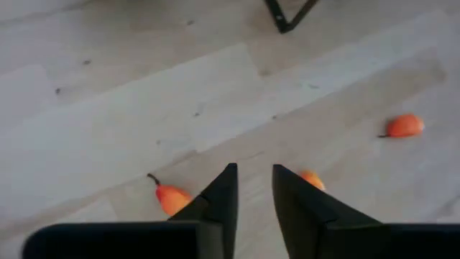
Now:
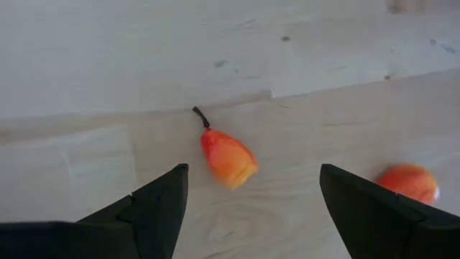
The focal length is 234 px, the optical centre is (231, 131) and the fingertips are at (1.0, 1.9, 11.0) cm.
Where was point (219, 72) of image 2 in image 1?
[158, 147]
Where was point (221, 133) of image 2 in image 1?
[166, 186]
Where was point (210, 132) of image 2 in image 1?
[160, 188]
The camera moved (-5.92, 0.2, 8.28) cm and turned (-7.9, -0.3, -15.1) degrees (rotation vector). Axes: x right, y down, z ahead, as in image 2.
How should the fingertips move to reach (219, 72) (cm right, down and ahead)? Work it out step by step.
In image 1: (158, 147)
Lens distortion: small
Corrected for the turn = (158, 147) rotated by (7.9, 0.3, 15.1) degrees = (162, 96)
Disparity in x = 162 - 219 = -57 px
Pixels from centre = 162 - 231 = -69 px
Depth = (focal length * move right - pixels from centre * move ahead) / disparity = (234 * (-5.92) - (-69) * 8.28) / (-57) = (-1385.28 - (-571.32)) / (-57) = -813.96 / (-57) = 14.3 cm
Right of the camera = (x - centre x) * depth / focal length = (219 - 231) * 14.3 / 234 = -0.7 cm
Down from the camera = (y - centre y) * depth / focal length = (72 - 131) * 14.3 / 234 = -3.6 cm
Offset = (right, down, depth) - fingertips = (-0.7, -3.6, 14.3) - (1.0, 1.9, 11.0) = (-1.7, -5.5, 3.3) cm
Is that point where the fingertips would close? no
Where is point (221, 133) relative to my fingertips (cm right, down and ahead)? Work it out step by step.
In image 1: (166, 186)
Lens distortion: small
Corrected for the turn = (166, 186) rotated by (7.9, 0.3, 15.1) degrees = (161, 135)
Disparity in x = 161 - 221 = -60 px
Pixels from centre = 161 - 231 = -70 px
Depth = (focal length * move right - pixels from centre * move ahead) / disparity = (234 * (-5.92) - (-70) * 8.28) / (-60) = (-1385.28 - (-579.6)) / (-60) = -805.68 / (-60) = 13.4 cm
Right of the camera = (x - centre x) * depth / focal length = (221 - 231) * 13.4 / 234 = -0.6 cm
Down from the camera = (y - centre y) * depth / focal length = (133 - 131) * 13.4 / 234 = 0.1 cm
Offset = (right, down, depth) - fingertips = (-0.6, 0.1, 13.4) - (1.0, 1.9, 11.0) = (-1.6, -1.8, 2.4) cm
Is that point where the fingertips would close? no
